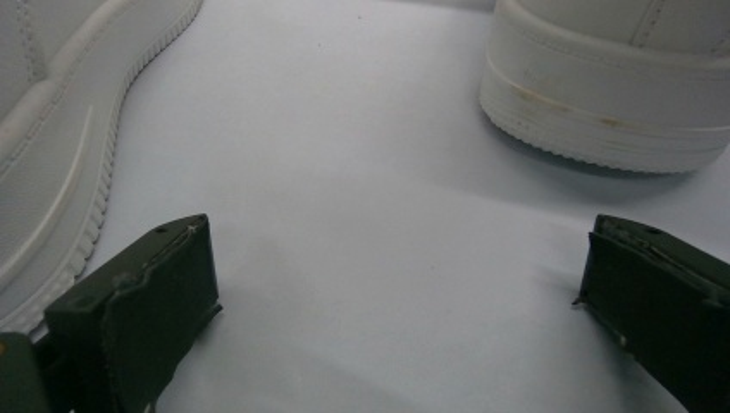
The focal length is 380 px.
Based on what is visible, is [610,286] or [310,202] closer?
[610,286]

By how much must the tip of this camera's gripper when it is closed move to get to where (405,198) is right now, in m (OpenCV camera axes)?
(0.004, -0.009, 0.008)

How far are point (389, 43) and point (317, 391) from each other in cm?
15.6

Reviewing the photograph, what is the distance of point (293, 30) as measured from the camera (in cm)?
18.9

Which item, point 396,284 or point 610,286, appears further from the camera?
point 396,284

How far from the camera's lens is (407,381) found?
0.282ft

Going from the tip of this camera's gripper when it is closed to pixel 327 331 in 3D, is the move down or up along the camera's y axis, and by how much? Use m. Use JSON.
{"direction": "down", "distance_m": 0.025}

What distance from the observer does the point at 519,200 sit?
0.120m

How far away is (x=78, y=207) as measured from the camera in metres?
0.100

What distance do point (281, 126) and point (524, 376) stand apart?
4.43 inches

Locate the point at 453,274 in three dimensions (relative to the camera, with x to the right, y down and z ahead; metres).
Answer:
(0.025, 0.019, 0.103)

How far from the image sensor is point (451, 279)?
10.2cm

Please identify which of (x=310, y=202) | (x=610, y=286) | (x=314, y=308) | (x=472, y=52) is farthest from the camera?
(x=472, y=52)

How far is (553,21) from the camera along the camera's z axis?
0.104 meters

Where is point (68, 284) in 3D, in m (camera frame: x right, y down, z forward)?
(-0.076, 0.020, 0.095)

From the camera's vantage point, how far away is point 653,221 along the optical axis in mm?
104

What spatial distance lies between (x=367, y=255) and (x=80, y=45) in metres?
0.110

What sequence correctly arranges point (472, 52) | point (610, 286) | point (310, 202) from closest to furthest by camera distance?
point (610, 286)
point (310, 202)
point (472, 52)

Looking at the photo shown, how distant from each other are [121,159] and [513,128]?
13.7 cm

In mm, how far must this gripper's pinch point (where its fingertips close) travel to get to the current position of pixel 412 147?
37

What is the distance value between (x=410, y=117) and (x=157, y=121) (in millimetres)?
98

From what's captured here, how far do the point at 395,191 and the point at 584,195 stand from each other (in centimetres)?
6.2

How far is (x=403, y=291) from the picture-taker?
0.100 metres

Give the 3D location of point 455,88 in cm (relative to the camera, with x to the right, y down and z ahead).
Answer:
(3.8, -5.0, 15.7)

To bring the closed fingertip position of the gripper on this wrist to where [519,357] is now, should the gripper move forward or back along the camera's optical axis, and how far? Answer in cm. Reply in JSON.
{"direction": "back", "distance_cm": 2.3}

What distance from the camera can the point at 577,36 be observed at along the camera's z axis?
10.1 centimetres
